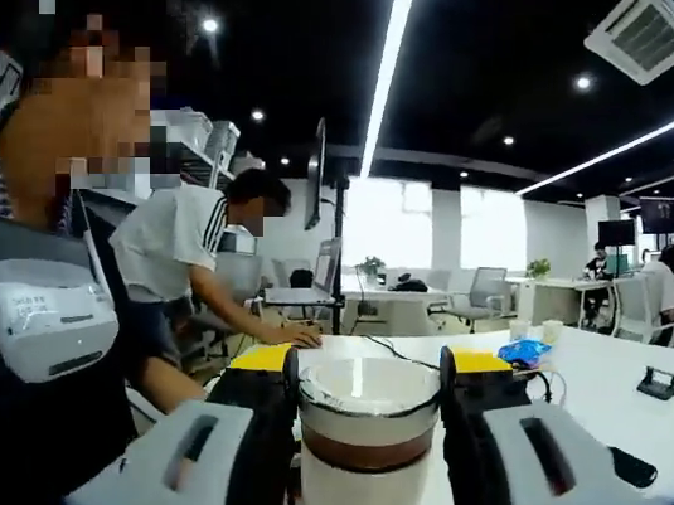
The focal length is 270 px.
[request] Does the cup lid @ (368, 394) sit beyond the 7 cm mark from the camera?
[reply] Yes
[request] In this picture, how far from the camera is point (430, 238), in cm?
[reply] 456.7 cm
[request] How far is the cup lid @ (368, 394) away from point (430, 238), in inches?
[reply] 188.4 in
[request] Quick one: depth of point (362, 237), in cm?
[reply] 466.3 cm
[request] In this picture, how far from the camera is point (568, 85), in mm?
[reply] 1562 mm
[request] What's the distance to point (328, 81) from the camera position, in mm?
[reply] 2498 mm
